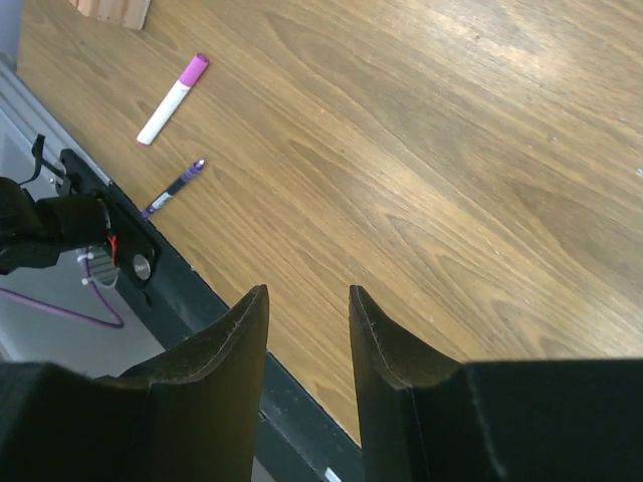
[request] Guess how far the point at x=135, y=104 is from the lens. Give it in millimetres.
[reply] Estimated at 403 mm.
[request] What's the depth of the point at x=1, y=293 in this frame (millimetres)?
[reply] 694 mm or so.
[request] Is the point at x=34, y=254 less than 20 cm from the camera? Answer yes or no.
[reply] no
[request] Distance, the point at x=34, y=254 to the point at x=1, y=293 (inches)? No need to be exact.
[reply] My estimate is 17 in.
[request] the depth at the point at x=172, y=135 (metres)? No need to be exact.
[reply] Somewhere near 0.38 m.
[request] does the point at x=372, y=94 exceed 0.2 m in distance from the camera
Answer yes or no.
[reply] yes
